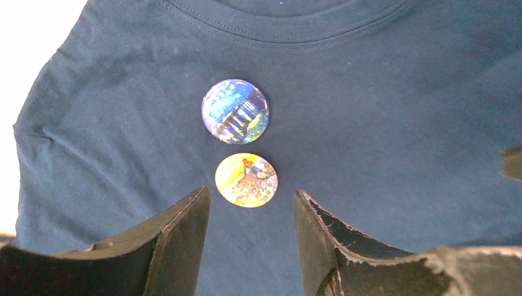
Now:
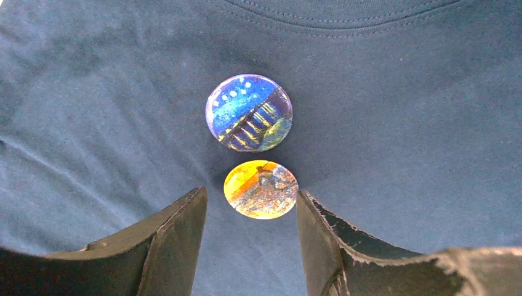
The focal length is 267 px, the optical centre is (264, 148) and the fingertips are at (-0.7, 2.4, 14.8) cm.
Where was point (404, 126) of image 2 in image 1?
[362, 118]
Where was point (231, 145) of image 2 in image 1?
[222, 138]
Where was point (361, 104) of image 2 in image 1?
[322, 101]
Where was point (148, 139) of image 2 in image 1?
[158, 135]
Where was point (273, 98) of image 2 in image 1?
[251, 97]
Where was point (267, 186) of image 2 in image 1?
[251, 175]
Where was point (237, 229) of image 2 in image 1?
[230, 217]
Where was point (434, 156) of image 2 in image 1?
[394, 145]
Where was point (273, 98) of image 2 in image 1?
[252, 97]
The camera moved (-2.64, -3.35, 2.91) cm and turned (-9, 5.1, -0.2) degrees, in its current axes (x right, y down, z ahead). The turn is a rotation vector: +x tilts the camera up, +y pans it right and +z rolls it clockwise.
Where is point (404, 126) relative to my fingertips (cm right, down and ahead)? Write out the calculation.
In image 1: (362, 118)
Lens distortion: small
Without the rotation = (362, 118) rotated by (9, -5.1, 0.2) degrees = (338, 76)
Parallax in x = 338 - 404 = -66 px
Pixels from centre = 338 - 264 = 74 px
Depth = (focal length · move right - pixels from centre · move ahead) / parallax = (267 · (-2.64) - 74 · 2.91) / (-66) = (-704.88 - 215.34) / (-66) = -920.22 / (-66) = 13.9 cm
Right of the camera = (x - centre x) · depth / focal length = (404 - 264) · 13.9 / 267 = 7.3 cm
Down from the camera = (y - centre y) · depth / focal length = (126 - 148) · 13.9 / 267 = -1.1 cm
Offset = (right, down, depth) - fingertips = (7.3, -1.1, 13.9) - (-0.7, 2.4, 14.8) = (8.0, -3.5, -0.9) cm
Would closing now pinch that exact spot? no
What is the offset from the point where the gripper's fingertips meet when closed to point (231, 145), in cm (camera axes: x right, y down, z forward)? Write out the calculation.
In image 1: (222, 138)
Lens distortion: small
Without the rotation = (222, 138) rotated by (9, -5.1, 0.2) degrees = (196, 95)
Parallax in y = 95 - 145 = -50 px
Pixels from centre = 95 - 148 = -53 px
Depth = (focal length · move down - pixels from centre · move ahead) / parallax = (267 · (-3.35) - (-53) · 2.91) / (-50) = (-894.45 - (-154.23)) / (-50) = -740.22 / (-50) = 14.8 cm
Right of the camera = (x - centre x) · depth / focal length = (231 - 264) · 14.8 / 267 = -1.8 cm
Down from the camera = (y - centre y) · depth / focal length = (145 - 148) · 14.8 / 267 = -0.2 cm
Offset = (right, down, depth) - fingertips = (-1.8, -0.2, 14.8) - (-0.7, 2.4, 14.8) = (-1.1, -2.6, 0.0) cm
Would closing now pinch that exact spot? no
